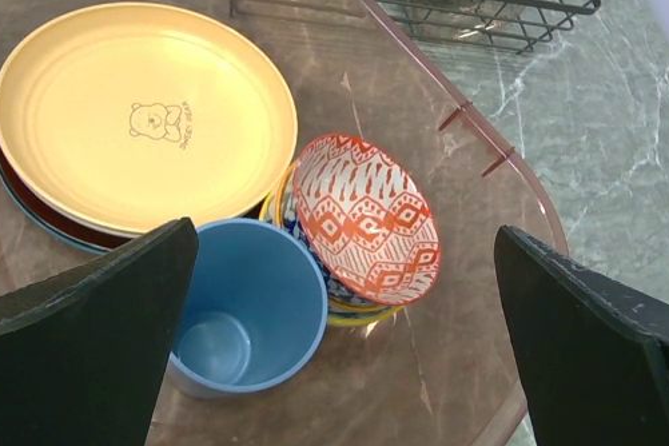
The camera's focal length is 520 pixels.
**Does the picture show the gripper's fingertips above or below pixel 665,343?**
above

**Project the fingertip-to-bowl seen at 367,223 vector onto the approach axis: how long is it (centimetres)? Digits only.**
13.1

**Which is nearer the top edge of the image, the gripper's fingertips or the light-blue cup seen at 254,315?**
the gripper's fingertips

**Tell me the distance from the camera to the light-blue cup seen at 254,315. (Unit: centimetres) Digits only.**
34.7

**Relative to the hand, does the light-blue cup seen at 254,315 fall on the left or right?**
left

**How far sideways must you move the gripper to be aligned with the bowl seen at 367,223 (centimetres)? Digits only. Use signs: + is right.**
0.7

